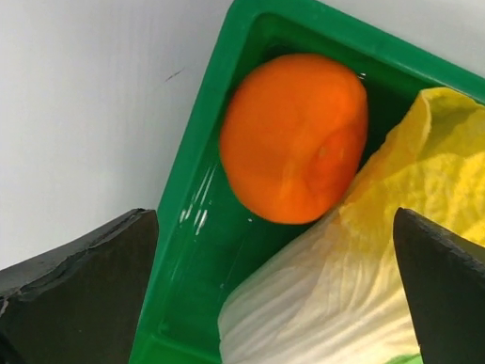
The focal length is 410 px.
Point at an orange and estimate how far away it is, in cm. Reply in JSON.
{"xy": [293, 136], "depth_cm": 18.2}
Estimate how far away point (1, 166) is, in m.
0.268
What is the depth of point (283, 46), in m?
0.223
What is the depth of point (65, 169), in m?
0.266
